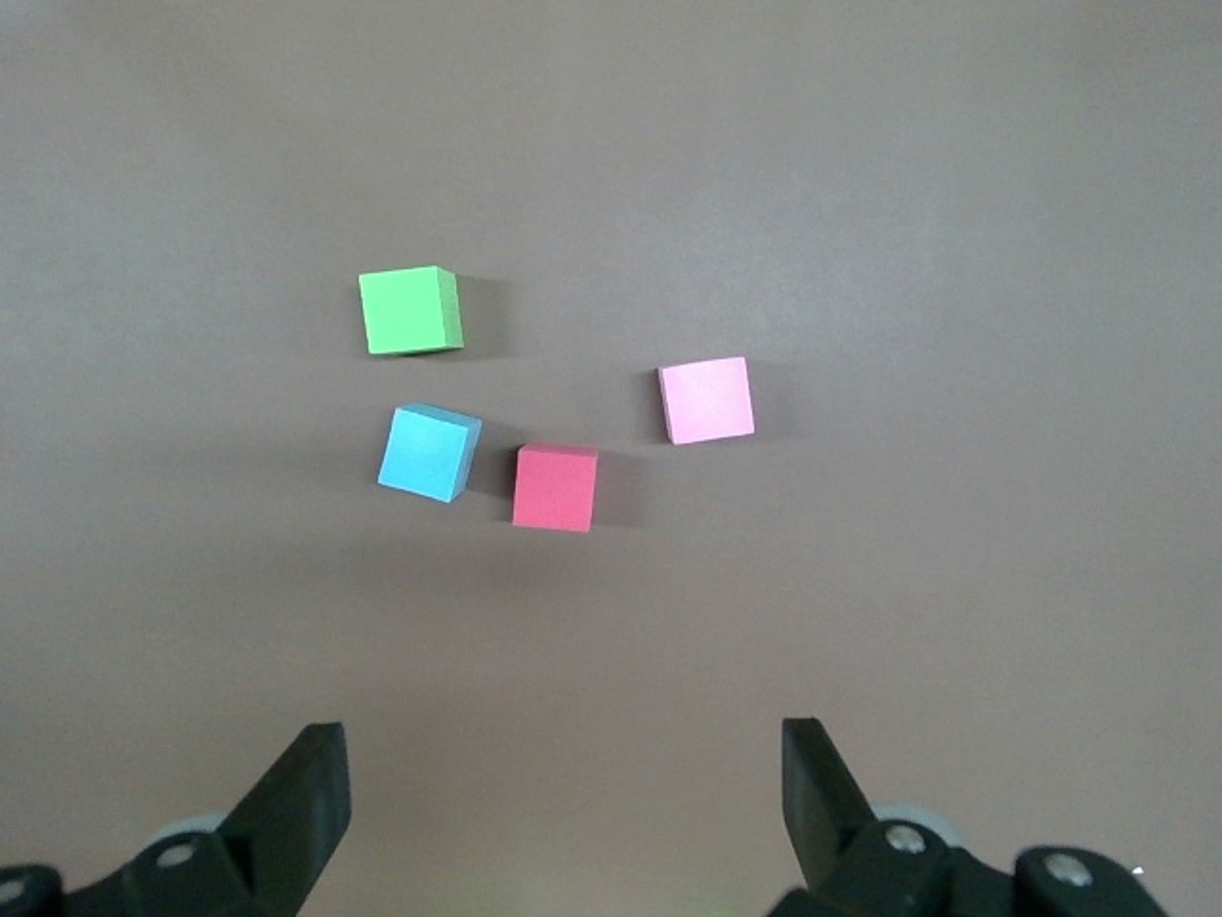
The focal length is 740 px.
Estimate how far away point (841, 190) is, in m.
0.591
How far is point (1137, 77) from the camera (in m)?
0.574
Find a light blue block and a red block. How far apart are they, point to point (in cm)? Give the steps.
Light blue block: pixel (430, 447), depth ≈ 56.8 cm
Red block: pixel (554, 495), depth ≈ 57.1 cm
Difference across the image ≈ 10.2 cm
Depth difference = 57.1 − 56.8 = 0.3 cm
Total distance = √(difference across the image² + depth difference²) = √(10.2² + 0.3²) = 10.2 cm
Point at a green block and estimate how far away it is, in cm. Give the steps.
Location: (409, 304)
Edges: (406, 270), (416, 352)
Size in pixels = √((416 − 406)² + (352 − 270)²) = 83 px
Physical size ≈ 6.0 cm
Distance = focal length × physical size ÷ size in pixels = 740 × 6.0 ÷ 83 = 53.5 cm
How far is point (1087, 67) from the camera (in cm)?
57.4
